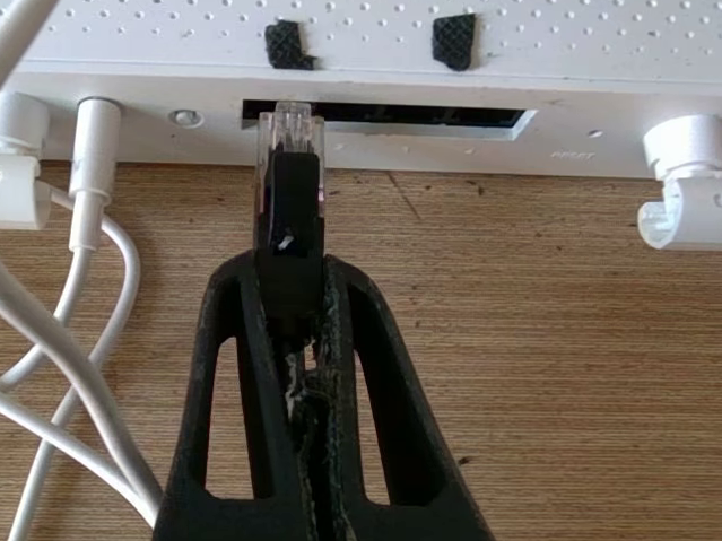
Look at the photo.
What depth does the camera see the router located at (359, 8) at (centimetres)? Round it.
From the viewpoint of this photo, the router located at (359, 8) is 14 centimetres away.

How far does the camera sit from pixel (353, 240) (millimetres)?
Pixel (353, 240) is at a depth of 163 millimetres.

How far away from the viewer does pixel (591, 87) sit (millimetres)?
The range from the camera to pixel (591, 87) is 144 millimetres.

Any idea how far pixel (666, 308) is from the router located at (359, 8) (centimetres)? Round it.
The segment joining pixel (666, 308) and the router located at (359, 8) has a length of 9 centimetres.

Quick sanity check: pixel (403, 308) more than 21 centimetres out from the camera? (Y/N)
N.

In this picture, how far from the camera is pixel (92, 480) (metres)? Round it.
Along the camera's viewing axis, pixel (92, 480) is 0.14 metres out.

